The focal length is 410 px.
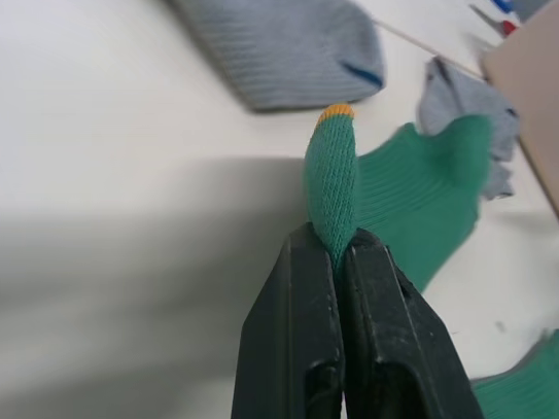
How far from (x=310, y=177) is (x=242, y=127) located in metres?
0.09

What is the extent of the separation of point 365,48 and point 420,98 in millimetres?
82

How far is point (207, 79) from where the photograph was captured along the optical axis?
169 millimetres

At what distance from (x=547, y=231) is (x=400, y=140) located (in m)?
0.23

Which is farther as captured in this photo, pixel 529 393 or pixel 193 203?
pixel 529 393

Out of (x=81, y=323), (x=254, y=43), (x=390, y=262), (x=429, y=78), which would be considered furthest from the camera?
(x=429, y=78)

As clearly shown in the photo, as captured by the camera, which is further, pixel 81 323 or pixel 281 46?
pixel 281 46

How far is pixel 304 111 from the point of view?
0.667ft

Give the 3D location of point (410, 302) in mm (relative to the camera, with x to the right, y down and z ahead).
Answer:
(22, 15, 67)

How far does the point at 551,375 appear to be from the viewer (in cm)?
21.9

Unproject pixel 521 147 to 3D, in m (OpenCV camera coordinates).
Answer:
(0.241, -0.062, 0.394)

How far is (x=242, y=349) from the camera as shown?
0.06 metres

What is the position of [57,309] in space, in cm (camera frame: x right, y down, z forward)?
(-5.7, 2.6, 10.6)

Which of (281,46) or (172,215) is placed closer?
(172,215)

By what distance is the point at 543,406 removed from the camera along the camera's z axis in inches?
7.82

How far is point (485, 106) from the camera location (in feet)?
1.07

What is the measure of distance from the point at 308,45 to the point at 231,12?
0.06 m

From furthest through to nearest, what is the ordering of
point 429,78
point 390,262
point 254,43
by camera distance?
1. point 429,78
2. point 254,43
3. point 390,262

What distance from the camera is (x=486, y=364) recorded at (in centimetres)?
20.1

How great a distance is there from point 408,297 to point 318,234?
2.1 centimetres

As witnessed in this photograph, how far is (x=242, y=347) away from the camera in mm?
63

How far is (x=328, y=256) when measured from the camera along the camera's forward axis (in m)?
0.07
